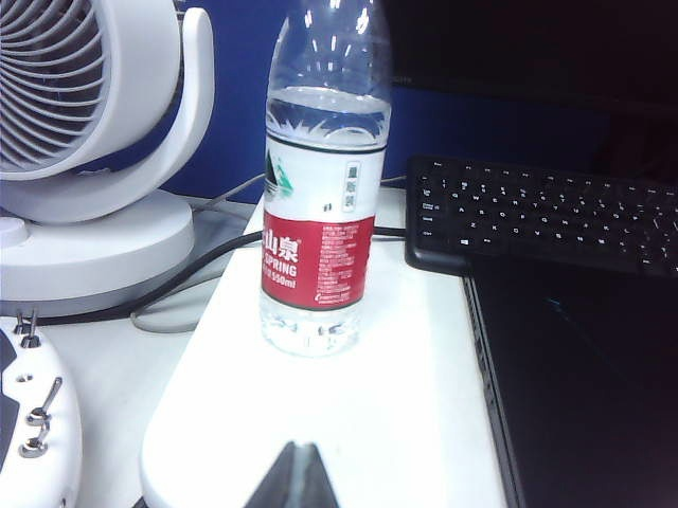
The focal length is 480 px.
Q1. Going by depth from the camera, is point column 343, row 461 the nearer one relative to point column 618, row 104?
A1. Yes.

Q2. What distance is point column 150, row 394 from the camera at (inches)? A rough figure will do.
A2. 12

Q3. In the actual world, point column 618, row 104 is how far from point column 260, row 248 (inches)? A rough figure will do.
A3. 14

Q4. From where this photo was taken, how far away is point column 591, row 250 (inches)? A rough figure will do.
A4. 16

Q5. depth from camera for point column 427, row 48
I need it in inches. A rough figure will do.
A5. 16

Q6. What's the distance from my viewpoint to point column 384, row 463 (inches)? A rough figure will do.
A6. 8

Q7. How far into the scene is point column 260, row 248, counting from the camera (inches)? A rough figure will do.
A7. 16

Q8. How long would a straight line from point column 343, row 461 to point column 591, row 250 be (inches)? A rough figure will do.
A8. 12

